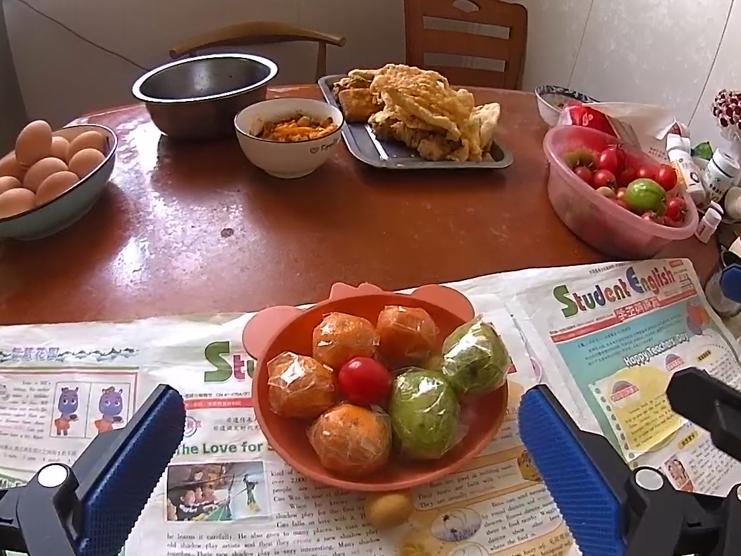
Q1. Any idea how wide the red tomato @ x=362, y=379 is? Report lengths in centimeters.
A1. 3.0

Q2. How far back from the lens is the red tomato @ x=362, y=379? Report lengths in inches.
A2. 9.0

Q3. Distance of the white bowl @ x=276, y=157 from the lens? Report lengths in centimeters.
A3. 39.1

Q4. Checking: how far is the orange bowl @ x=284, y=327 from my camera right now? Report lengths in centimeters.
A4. 26.4

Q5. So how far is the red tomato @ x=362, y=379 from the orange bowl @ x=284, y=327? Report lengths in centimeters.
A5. 6.5

